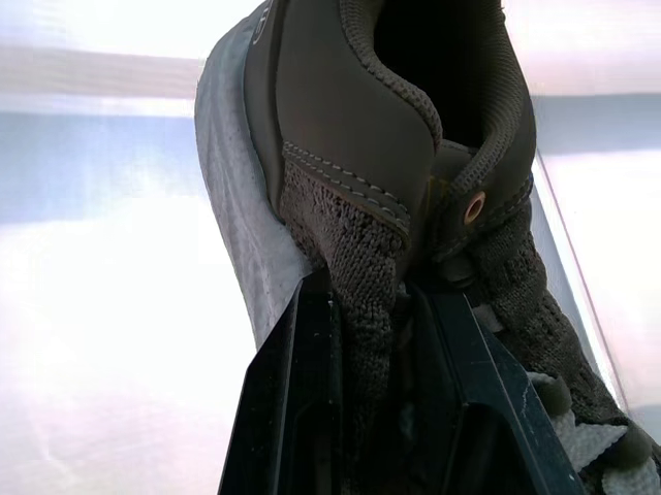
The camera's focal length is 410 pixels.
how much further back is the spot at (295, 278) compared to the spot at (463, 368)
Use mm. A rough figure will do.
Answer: 38
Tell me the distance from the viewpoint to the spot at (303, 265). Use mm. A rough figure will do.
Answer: 102
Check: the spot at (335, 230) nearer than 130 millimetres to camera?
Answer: yes
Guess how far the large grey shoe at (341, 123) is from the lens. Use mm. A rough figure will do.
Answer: 75
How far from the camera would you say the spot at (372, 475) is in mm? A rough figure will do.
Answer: 72
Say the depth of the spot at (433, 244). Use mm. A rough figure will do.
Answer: 83
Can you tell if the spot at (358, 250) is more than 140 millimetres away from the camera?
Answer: no
